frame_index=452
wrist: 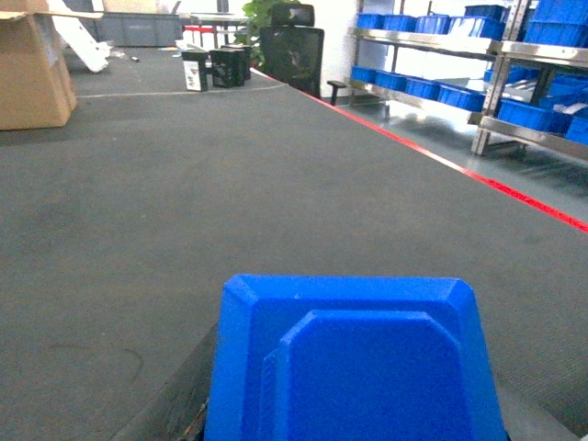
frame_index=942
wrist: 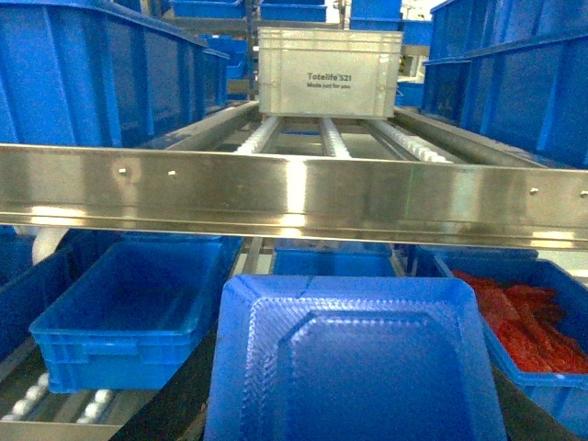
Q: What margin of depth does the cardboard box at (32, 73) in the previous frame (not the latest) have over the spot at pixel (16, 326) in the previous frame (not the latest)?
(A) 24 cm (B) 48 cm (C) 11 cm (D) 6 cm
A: (B)
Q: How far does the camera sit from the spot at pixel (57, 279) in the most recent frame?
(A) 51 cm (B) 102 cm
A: (B)
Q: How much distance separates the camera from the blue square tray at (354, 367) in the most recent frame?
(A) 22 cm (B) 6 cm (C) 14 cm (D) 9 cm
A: (B)
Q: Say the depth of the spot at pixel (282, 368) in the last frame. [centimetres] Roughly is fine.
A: 6 cm
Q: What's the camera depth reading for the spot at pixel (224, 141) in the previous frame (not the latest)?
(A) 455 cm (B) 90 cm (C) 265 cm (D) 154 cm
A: (B)
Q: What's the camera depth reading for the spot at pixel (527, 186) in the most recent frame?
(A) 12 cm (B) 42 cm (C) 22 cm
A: (B)
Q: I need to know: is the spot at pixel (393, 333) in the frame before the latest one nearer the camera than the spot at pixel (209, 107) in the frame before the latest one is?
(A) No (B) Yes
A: (B)
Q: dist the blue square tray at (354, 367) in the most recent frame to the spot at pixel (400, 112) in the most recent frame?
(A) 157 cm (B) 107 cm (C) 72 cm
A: (B)
